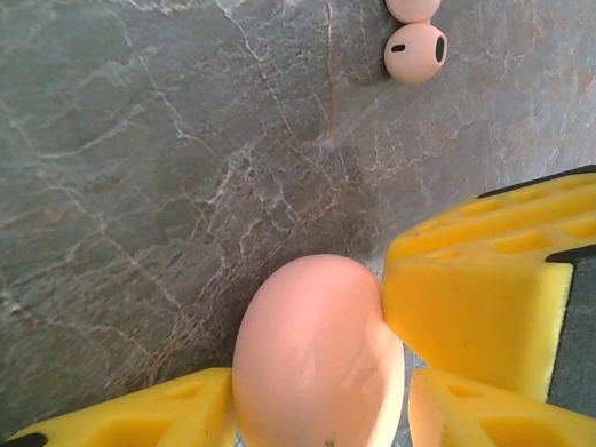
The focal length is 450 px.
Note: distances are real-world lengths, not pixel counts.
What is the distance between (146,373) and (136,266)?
21 mm

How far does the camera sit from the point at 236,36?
0.089 meters

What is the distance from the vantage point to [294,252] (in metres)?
0.108

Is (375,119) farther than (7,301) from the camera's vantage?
Yes

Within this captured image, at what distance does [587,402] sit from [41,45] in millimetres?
104

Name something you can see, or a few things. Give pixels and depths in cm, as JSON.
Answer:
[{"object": "peach charging case", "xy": [317, 375], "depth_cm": 8.4}]

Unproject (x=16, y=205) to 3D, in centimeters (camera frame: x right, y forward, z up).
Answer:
(-4.1, 6.7, 0.3)

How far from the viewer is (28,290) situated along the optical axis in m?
0.070

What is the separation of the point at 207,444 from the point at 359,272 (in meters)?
0.046

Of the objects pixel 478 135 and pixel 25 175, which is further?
pixel 478 135

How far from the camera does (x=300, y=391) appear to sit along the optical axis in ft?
0.269

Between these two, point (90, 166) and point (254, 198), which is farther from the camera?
point (254, 198)

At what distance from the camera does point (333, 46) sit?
0.108 m

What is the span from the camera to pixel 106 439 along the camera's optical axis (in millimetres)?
68

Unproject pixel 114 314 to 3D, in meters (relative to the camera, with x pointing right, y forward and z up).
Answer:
(-0.032, 0.080, -0.016)

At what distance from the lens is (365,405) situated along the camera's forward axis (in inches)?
3.60

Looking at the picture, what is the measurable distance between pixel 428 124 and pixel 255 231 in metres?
0.075

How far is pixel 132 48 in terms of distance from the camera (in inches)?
2.96
